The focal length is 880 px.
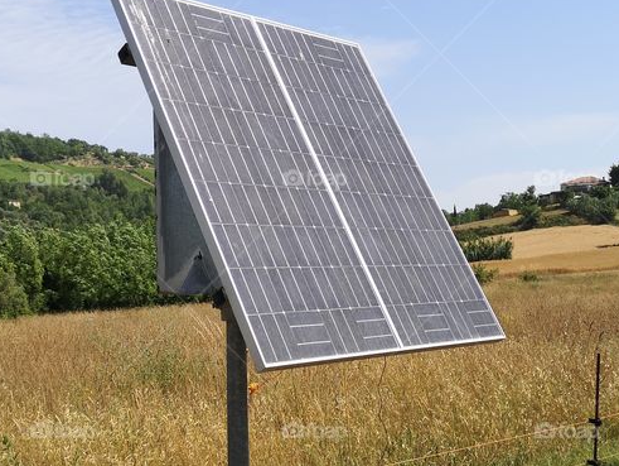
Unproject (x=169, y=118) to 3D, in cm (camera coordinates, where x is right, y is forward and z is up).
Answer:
(-74, 466, 61)

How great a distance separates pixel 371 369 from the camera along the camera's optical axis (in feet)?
38.1

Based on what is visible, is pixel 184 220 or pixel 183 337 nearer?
pixel 184 220

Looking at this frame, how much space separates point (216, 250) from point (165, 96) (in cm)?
103

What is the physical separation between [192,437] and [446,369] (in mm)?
4179

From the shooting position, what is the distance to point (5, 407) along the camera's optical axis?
30.2 ft

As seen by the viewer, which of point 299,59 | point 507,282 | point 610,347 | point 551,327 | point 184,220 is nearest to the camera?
point 184,220

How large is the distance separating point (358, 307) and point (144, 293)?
136 feet

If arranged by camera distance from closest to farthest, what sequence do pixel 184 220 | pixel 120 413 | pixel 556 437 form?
pixel 184 220
pixel 120 413
pixel 556 437

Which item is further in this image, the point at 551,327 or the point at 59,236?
the point at 59,236

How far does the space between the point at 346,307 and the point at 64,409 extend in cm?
468

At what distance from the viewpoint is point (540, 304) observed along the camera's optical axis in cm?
2140

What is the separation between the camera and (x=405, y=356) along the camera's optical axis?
40.5 feet

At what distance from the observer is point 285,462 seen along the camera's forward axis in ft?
27.8

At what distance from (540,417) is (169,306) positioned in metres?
30.9

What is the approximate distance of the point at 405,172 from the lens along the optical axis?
257 inches

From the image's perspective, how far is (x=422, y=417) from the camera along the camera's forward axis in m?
9.73

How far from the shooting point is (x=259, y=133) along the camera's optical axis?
17.6ft

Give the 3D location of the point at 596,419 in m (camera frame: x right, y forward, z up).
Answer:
(2.77, 8.48, -1.80)

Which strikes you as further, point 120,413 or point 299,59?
point 120,413

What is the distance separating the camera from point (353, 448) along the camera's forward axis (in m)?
8.95

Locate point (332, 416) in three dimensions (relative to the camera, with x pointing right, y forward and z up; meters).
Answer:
(0.25, 9.67, -2.02)

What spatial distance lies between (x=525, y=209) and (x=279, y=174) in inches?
2513
